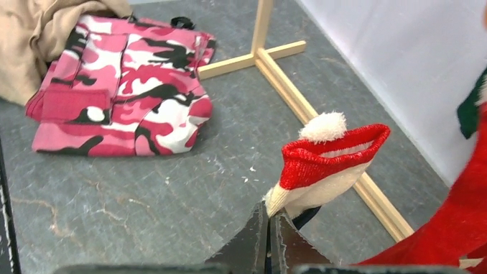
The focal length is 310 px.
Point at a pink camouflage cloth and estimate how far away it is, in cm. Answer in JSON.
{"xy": [119, 103], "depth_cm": 52.0}
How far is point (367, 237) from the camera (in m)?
0.521
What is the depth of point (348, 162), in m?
0.128
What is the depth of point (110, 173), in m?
0.489
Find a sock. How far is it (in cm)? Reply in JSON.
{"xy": [329, 157], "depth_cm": 12.8}
